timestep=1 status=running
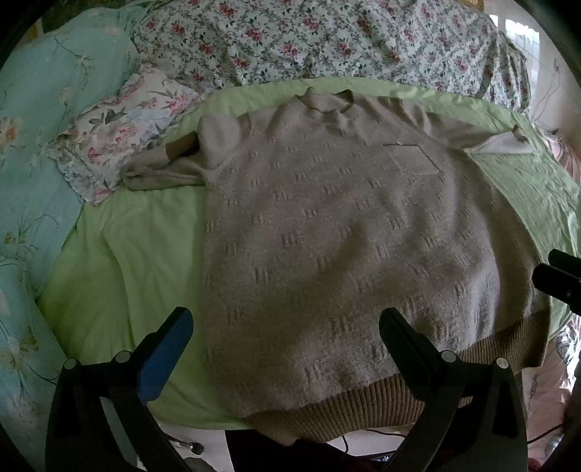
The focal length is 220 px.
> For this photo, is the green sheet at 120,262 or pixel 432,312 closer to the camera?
Pixel 432,312 is closer to the camera.
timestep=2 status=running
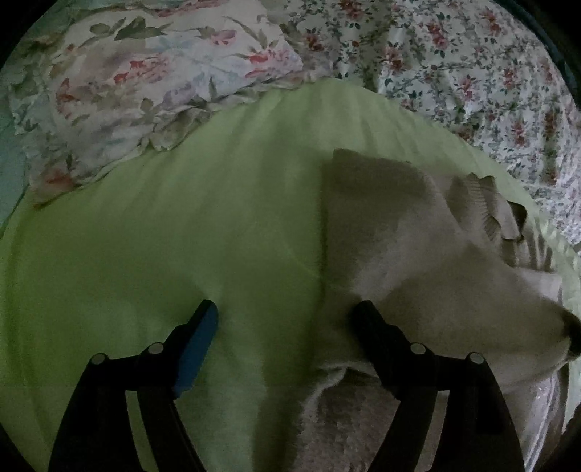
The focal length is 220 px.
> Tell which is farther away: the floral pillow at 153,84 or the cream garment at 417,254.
I'd go with the floral pillow.
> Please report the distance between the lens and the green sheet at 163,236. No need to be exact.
Its depth is about 0.14 metres.
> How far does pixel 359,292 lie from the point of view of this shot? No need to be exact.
The depth is 0.12 metres.
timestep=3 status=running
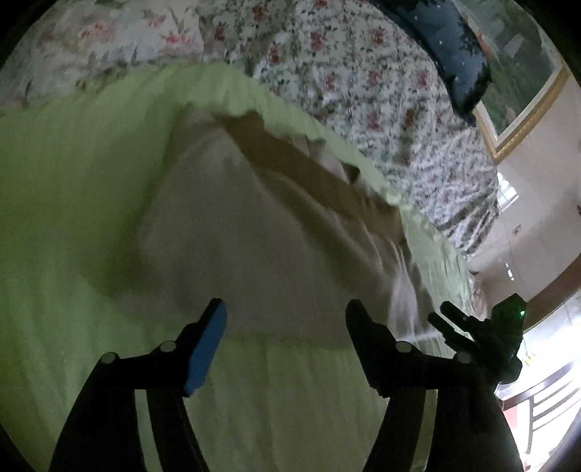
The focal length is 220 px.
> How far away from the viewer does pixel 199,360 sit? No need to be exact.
Close to 0.07 metres.
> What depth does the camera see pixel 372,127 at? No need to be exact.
Close to 0.47 metres.
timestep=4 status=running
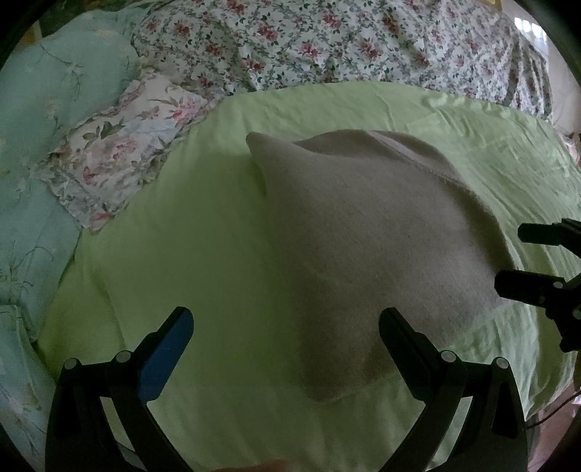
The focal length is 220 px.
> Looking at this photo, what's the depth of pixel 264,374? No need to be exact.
Around 0.17 metres.
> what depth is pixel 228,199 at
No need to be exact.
It's about 0.30 metres away.
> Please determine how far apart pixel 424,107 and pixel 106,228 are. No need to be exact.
I'd say 0.70 metres.
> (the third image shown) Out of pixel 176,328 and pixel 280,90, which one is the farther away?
The more distant is pixel 280,90.
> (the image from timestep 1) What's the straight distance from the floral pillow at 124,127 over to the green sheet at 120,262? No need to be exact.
I'd say 0.32 metres.
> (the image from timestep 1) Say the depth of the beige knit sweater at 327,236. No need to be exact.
The depth is 0.25 metres.
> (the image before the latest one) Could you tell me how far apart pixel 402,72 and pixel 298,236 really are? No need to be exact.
Around 0.47 metres, point to point.
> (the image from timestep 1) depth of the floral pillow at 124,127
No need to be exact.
It's roughly 0.35 metres from the lens.
